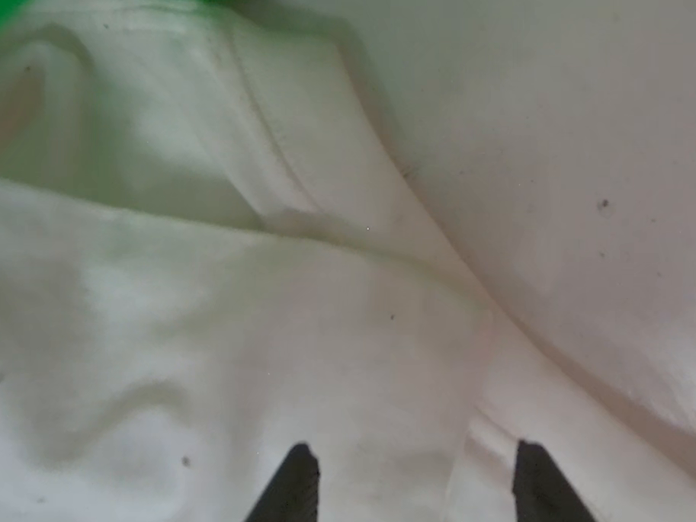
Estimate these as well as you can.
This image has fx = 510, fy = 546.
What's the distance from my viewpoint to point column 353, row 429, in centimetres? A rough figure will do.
13 cm.
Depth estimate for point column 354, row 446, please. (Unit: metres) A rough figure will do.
0.13 m.
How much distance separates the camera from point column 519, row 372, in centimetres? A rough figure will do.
12 cm.
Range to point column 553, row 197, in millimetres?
113 mm.
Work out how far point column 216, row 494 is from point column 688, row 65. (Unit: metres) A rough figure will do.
0.14 m.
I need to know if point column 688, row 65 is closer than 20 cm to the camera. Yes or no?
Yes.
